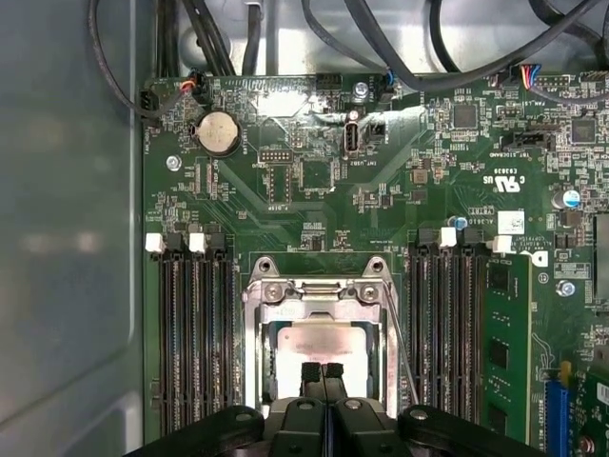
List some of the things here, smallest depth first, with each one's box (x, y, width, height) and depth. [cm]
- black cable: [88, 0, 96, 118]; 15.1 cm
- black cable: [529, 86, 80, 20]; 16.9 cm
- black cable: [344, 0, 258, 91]; 17.6 cm
- blue expansion slot: [546, 381, 24, 76]; 17.7 cm
- black memory slot: [471, 256, 16, 168]; 18.0 cm
- black memory slot: [428, 254, 15, 153]; 18.4 cm
- black memory slot: [159, 260, 13, 176]; 18.6 cm
- black memory slot: [170, 256, 16, 174]; 18.7 cm
- black memory slot: [220, 256, 14, 151]; 18.8 cm
- black memory slot: [200, 260, 15, 156]; 18.8 cm
- black memory slot: [182, 254, 12, 173]; 18.8 cm
- green motherboard: [143, 74, 466, 382]; 18.9 cm
- black cable: [429, 0, 32, 72]; 19.0 cm
- black cable: [194, 0, 42, 75]; 19.8 cm
- black cable: [182, 0, 42, 76]; 20.0 cm
- black cable: [301, 0, 85, 72]; 20.3 cm
- black cable: [242, 5, 20, 70]; 20.4 cm
- black cable: [165, 0, 15, 77]; 20.5 cm

